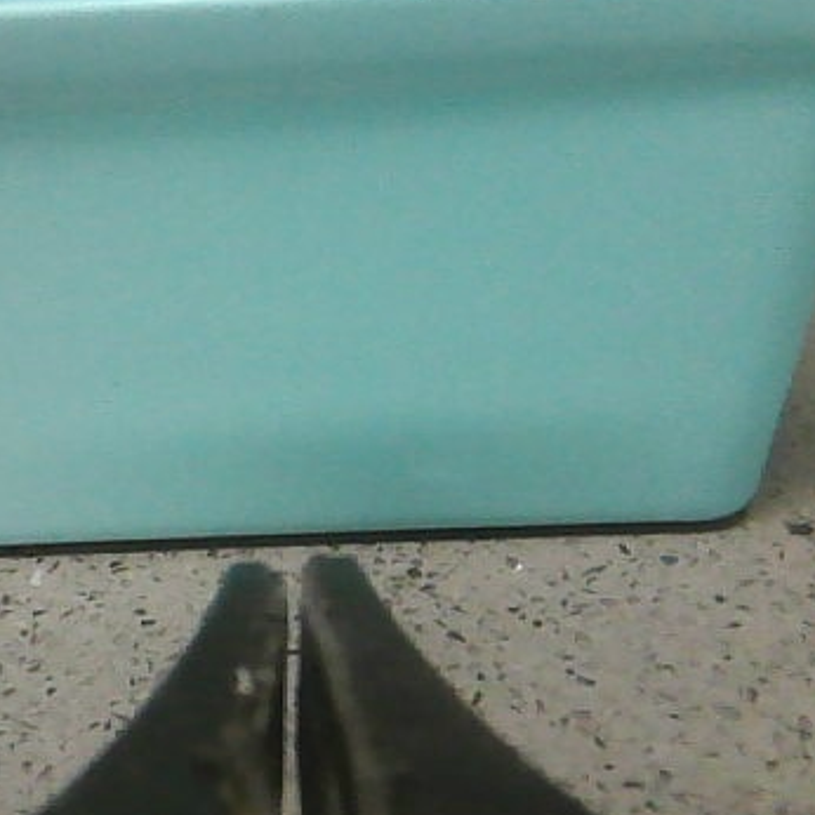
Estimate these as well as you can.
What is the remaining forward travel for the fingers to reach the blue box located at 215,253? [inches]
3.0
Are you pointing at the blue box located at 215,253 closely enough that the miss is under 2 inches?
Yes
